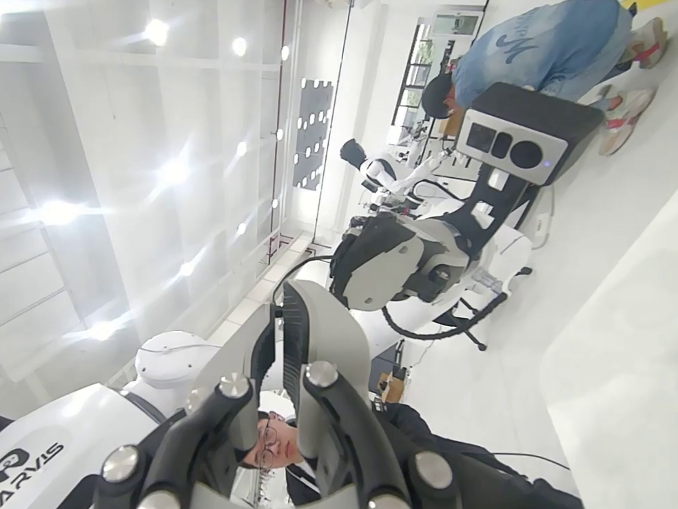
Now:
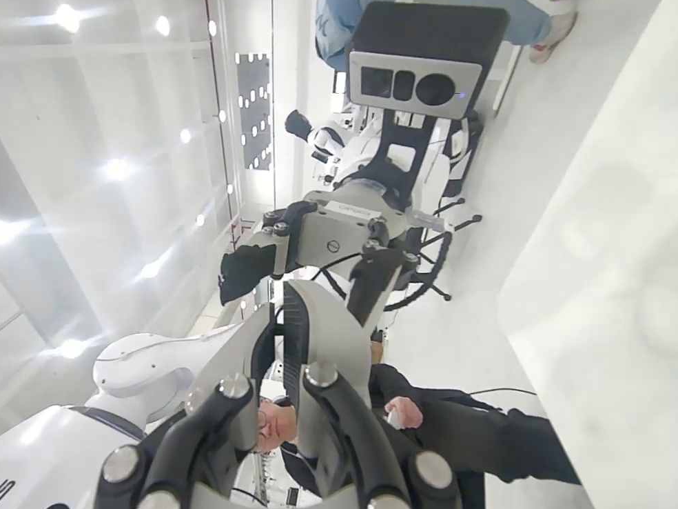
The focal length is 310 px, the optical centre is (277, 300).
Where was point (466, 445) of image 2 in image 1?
[483, 507]
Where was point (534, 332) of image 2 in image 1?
[575, 403]
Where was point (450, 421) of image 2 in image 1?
[468, 476]
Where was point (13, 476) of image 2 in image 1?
[61, 441]
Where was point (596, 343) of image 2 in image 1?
[641, 427]
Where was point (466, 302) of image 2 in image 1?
[502, 356]
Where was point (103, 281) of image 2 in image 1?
[141, 271]
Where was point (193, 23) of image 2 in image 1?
[267, 47]
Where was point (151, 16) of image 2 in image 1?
[230, 37]
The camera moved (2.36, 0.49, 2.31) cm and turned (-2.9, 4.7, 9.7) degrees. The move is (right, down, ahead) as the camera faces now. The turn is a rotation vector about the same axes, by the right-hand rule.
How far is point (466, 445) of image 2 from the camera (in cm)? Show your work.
Same point in image 1: (483, 507)
Lens distortion: small
Without the rotation = (483, 507) rotated by (2.9, -4.7, -9.7) degrees = (471, 443)
Disparity in x = 471 - 466 = 5 px, too small to triangulate
Depth ≈ 74.8 cm
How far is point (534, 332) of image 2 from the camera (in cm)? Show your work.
Same point in image 1: (575, 403)
Lens distortion: small
Without the rotation = (575, 403) rotated by (2.9, -4.7, -9.7) degrees = (537, 334)
Disparity in x = 537 - 534 = 3 px, too small to triangulate
Depth ≈ 39.3 cm
